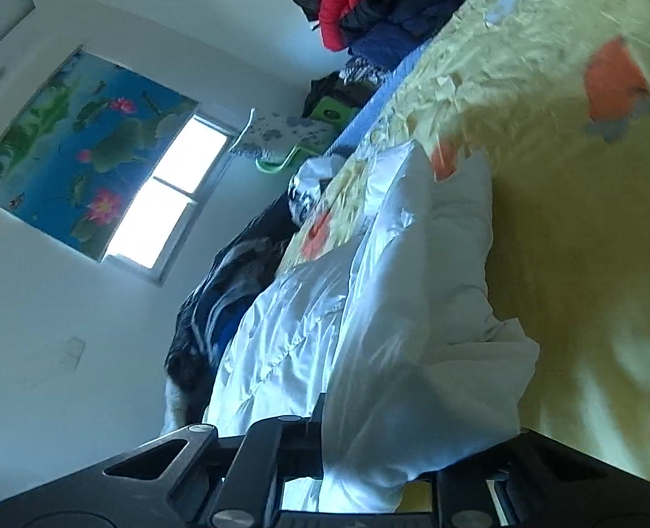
Ranking the surface at <71, 387> and the surface at <484, 70> by depth, the farther comes out as the surface at <71, 387>.
Ranking the surface at <71, 286> and the surface at <548, 62> by depth, the farther comes out as the surface at <71, 286>.
Ranking the surface at <324, 35> and the surface at <148, 367> by depth, the farther comes out as the surface at <148, 367>.
Between the surface at <208, 172> and the surface at <548, 62>, the distance is 240 centimetres.
In this image, the depth of the surface at <208, 172> is roughly 244 centimetres.
